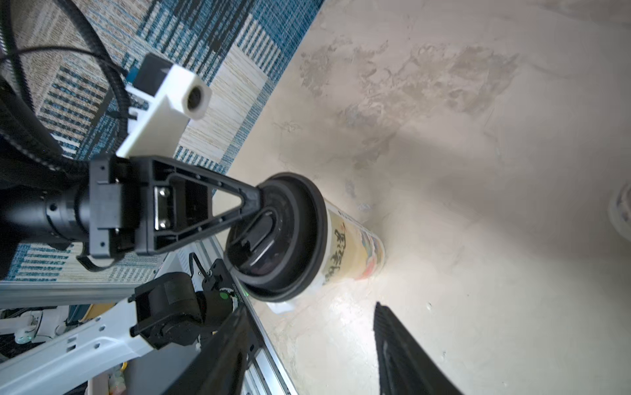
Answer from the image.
Is the gripper's aim off the black lid by no more than 4cm?
1: Yes 2: No
1
